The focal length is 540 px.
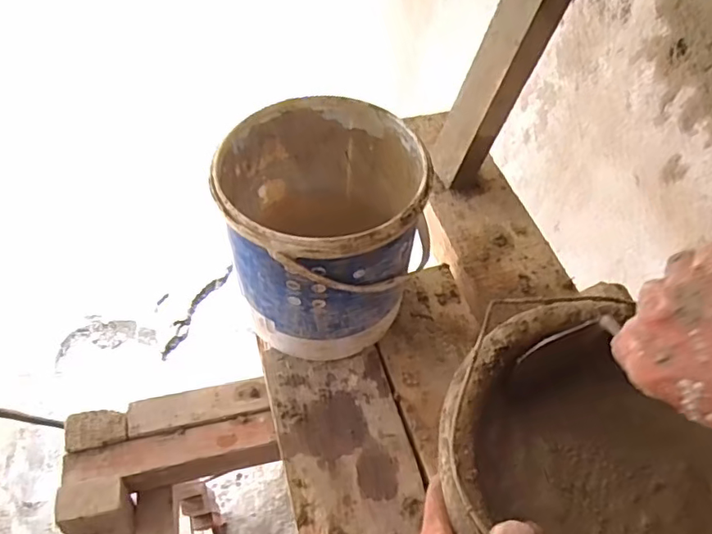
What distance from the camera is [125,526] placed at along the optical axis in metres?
0.536

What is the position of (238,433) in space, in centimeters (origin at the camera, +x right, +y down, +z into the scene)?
(-12.2, 17.3, 56.2)

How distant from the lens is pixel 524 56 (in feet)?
1.856

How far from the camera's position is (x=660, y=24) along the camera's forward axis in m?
0.767

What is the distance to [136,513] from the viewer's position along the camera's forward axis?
0.555m

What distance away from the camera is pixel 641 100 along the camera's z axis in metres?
0.840

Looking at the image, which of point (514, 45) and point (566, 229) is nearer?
point (514, 45)

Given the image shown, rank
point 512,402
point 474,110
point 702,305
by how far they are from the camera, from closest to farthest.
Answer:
point 702,305 → point 512,402 → point 474,110

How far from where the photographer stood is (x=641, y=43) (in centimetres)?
80.9

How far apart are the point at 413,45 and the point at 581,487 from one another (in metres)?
1.557

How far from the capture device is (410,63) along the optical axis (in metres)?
1.737

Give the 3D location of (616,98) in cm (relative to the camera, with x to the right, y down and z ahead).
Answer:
(42.7, -27.6, 89.0)

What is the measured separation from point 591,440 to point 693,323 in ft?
0.552

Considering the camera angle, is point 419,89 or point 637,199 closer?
point 637,199

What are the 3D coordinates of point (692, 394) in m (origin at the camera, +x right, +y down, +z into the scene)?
(0.158, 0.060, 0.256)

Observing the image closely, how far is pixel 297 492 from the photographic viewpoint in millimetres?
479

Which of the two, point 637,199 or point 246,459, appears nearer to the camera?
point 246,459

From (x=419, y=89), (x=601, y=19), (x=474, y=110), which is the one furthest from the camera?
(x=419, y=89)

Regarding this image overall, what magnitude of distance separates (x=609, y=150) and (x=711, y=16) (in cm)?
27.5

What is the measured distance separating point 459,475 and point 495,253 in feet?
1.189

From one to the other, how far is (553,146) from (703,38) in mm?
395

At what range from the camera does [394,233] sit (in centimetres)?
41.4

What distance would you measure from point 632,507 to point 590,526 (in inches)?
1.32
